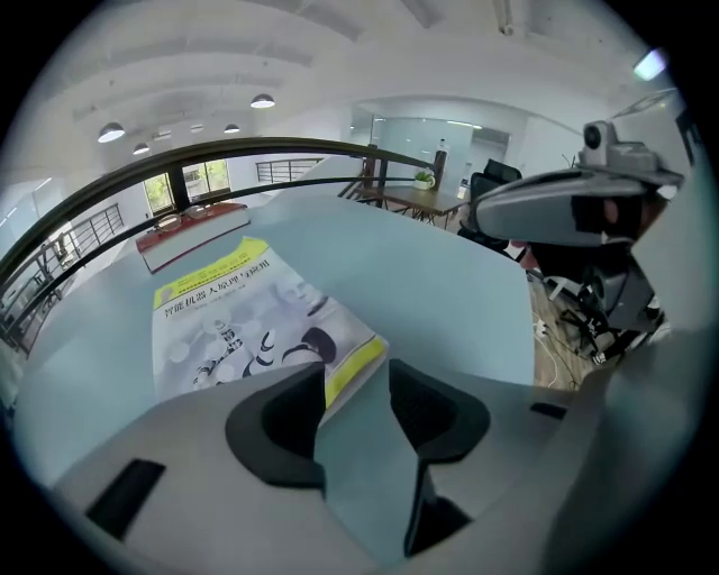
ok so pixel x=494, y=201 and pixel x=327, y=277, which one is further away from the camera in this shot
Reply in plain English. Measured from the camera, the farther of pixel x=494, y=201 and pixel x=327, y=277 is pixel x=327, y=277.
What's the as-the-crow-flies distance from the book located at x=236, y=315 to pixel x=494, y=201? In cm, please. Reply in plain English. Measured in 3D, the distance from the book located at x=236, y=315 to pixel x=494, y=201 is 23.0 centimeters.
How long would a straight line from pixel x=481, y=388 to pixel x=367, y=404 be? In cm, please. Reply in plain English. A straight line from pixel x=481, y=388 to pixel x=367, y=404 would be 10.8 centimeters long.
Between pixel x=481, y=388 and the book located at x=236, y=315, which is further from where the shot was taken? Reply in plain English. When the book located at x=236, y=315 and pixel x=481, y=388 are compared by camera distance, the farther is the book located at x=236, y=315.
